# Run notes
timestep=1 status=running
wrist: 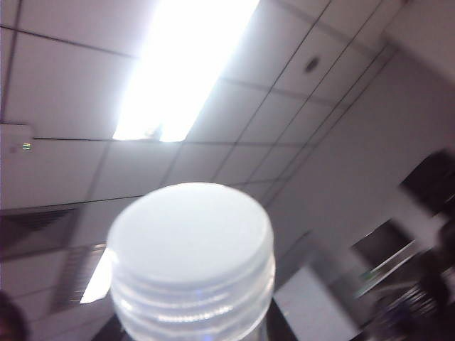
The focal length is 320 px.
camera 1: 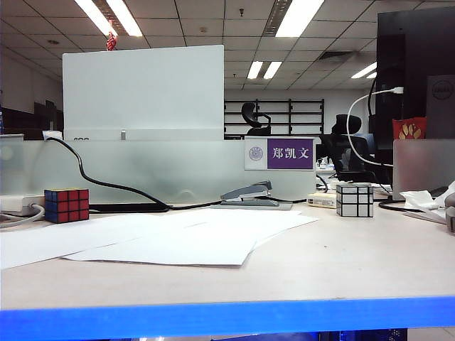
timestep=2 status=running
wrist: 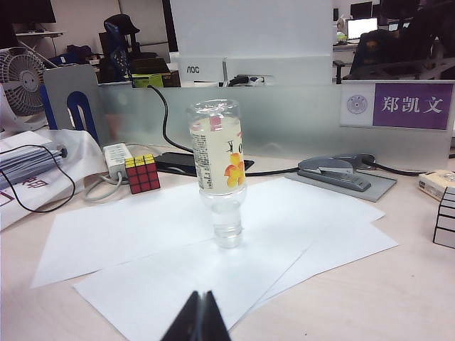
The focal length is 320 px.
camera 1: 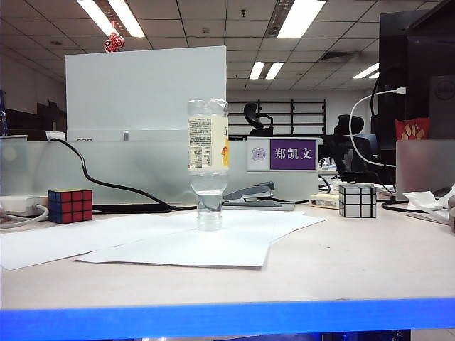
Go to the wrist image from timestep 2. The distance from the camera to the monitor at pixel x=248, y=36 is 0.85 metres.
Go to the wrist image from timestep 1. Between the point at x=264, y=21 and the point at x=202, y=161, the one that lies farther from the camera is the point at x=202, y=161.
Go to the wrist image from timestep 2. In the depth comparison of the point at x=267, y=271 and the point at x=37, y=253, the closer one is the point at x=267, y=271.
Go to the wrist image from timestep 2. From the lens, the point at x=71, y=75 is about 0.87 metres away.
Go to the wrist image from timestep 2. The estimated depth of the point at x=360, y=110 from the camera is 0.62 metres.
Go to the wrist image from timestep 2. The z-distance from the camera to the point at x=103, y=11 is 4.49 metres.
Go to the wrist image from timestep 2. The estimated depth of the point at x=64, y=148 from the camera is 0.83 metres.
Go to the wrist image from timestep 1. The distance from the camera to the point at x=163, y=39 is 1.76 metres.
